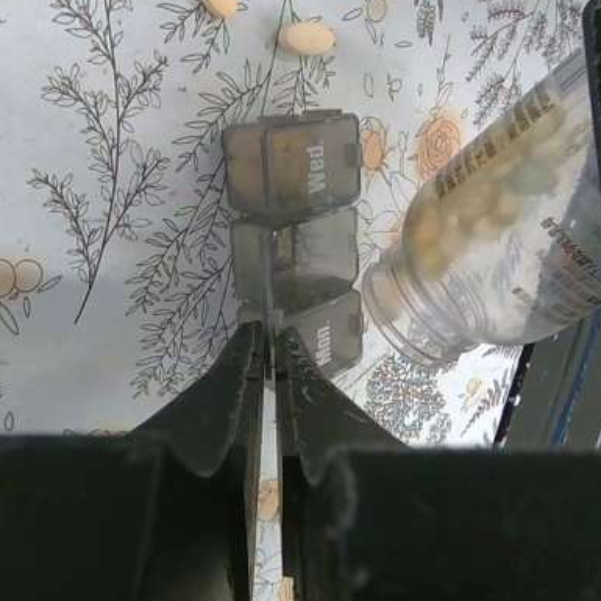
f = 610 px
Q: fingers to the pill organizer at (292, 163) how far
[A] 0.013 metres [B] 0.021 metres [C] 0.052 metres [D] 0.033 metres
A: C
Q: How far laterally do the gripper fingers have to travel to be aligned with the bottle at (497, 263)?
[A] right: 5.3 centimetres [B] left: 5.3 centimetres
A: A
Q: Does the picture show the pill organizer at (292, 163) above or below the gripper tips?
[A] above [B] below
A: A
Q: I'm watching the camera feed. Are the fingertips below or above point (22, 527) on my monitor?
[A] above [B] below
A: A
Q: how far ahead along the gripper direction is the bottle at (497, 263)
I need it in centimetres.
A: 0.8 centimetres
